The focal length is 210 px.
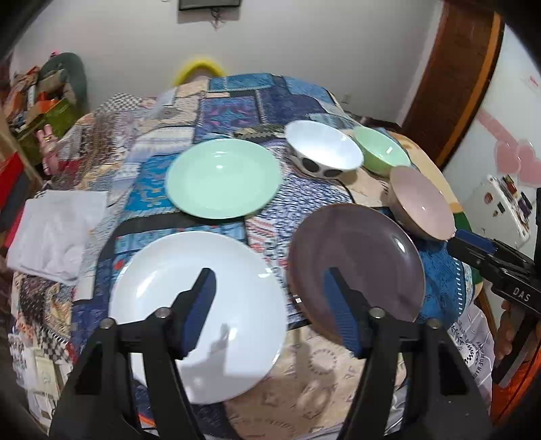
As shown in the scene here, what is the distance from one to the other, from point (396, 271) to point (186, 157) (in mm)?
376

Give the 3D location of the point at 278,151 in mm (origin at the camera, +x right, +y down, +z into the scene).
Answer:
(13, -123, 369)

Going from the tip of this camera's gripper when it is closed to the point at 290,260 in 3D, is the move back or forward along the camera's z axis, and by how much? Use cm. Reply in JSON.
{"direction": "forward", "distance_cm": 9.1}

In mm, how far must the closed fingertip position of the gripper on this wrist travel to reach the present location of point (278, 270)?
113

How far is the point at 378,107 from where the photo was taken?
1757mm

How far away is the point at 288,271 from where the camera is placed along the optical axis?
21.6 centimetres

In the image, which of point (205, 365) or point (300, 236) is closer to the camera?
point (205, 365)

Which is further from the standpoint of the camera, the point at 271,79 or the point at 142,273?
the point at 271,79

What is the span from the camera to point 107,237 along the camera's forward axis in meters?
0.276

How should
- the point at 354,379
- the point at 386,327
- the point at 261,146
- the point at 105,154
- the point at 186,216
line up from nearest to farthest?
the point at 386,327, the point at 354,379, the point at 186,216, the point at 261,146, the point at 105,154

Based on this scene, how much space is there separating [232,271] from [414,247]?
250 mm

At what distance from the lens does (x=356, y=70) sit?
137.8cm

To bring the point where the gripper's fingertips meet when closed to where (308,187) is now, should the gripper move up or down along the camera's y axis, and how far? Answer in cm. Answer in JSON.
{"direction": "up", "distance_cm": 8.2}

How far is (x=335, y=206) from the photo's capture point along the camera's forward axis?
0.280m

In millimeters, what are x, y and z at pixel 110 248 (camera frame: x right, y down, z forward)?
(-232, 43, 233)

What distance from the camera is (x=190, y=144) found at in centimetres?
50.0

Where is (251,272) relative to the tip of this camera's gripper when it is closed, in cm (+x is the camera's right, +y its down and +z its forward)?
(-2.1, 2.5, 9.5)

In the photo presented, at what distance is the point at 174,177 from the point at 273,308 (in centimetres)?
24.5

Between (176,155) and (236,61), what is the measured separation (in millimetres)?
1270

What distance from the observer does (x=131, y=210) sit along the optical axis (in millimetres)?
274

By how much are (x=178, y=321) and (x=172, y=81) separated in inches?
63.44

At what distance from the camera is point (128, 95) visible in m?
0.647

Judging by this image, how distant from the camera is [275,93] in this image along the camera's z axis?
652 mm

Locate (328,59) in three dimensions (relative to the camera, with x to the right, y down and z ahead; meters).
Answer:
(0.461, -1.280, 1.266)

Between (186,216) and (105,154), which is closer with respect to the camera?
(186,216)

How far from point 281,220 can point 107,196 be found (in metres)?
0.486

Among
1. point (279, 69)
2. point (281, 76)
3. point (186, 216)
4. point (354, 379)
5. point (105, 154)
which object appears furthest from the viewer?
point (279, 69)
